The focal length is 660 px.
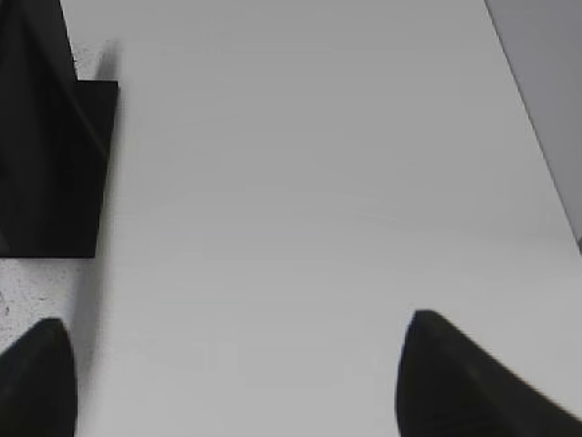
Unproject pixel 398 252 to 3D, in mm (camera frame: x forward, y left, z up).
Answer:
(414, -67, -21)

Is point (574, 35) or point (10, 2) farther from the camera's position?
point (574, 35)

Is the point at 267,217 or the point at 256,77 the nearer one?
the point at 267,217

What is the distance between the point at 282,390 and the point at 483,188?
7.87 inches

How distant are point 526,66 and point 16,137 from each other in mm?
368

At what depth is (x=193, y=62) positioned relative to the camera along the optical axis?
0.506 meters

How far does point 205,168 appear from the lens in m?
0.443

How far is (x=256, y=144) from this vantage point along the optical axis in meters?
0.460

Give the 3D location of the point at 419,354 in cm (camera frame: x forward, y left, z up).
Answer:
(11.0, -2.1, -2.2)

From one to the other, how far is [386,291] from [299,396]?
8.6 cm

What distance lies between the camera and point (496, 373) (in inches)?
3.71

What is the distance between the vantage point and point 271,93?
491 mm

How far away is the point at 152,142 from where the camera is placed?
45.3cm

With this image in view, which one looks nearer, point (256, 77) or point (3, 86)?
point (3, 86)

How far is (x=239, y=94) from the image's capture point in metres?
0.488

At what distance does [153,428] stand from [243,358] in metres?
0.061

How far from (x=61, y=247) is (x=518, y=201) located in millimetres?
295

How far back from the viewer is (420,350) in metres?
0.109

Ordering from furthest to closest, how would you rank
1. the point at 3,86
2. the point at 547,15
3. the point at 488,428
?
the point at 547,15, the point at 3,86, the point at 488,428

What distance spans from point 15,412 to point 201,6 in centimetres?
50.6

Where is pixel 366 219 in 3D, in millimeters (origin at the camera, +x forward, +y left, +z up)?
(427, -49, 0)

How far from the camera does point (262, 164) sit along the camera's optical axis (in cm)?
44.9

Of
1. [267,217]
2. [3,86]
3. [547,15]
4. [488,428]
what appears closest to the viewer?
[488,428]
